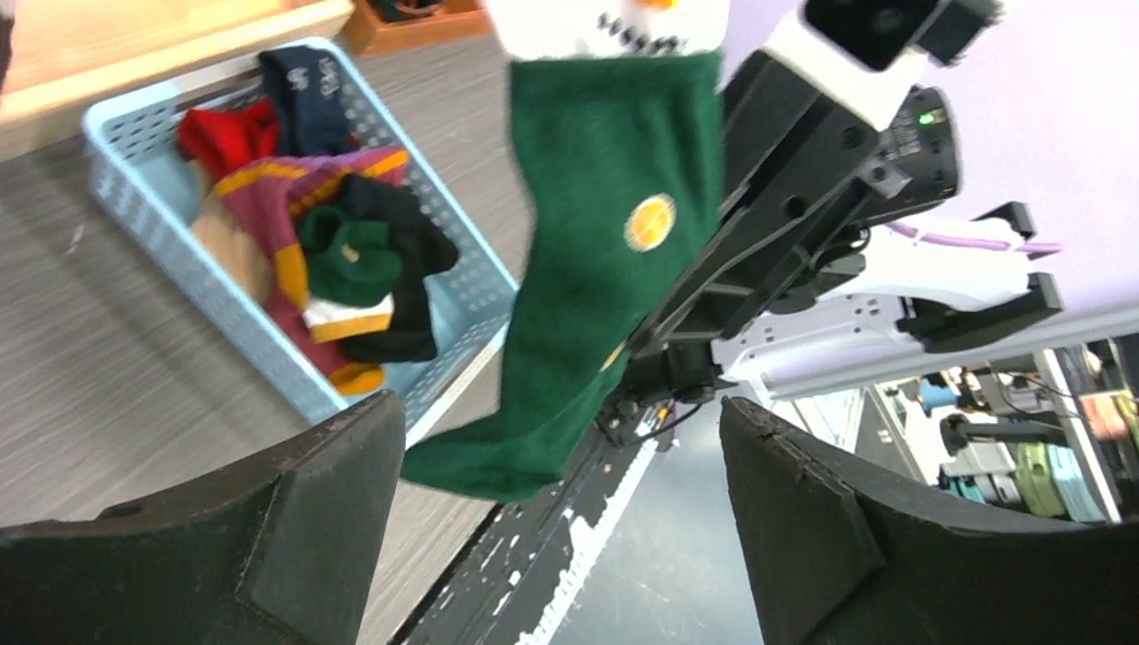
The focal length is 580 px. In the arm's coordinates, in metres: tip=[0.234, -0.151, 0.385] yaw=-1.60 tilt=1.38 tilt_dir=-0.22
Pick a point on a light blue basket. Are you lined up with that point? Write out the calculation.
Light blue basket: pixel (148, 204)
Where the gripper would land if lowered vertically: (201, 516)
Error right in the image ≈ -0.087 m
Error up in the image ≈ 0.179 m
Image right, in the arm's axes = (cos(yaw), sin(yaw)) = (cos(-1.60), sin(-1.60)) = (-0.029, -1.000)
Image up, in the arm's axes = (-sin(yaw), cos(yaw)) = (1.000, -0.029)
Move = error right × image right + error up × image up = -0.087 × (-0.029, -1.000) + 0.179 × (1.000, -0.029) = (0.182, 0.082) m
Target = tip + move = (0.234, -0.151) + (0.182, 0.082) = (0.416, -0.069) m
Distance to move = √(0.182² + 0.082²) = 0.200 m
Lined up (within 0.02 m)? 0.200 ≥ 0.02, so no
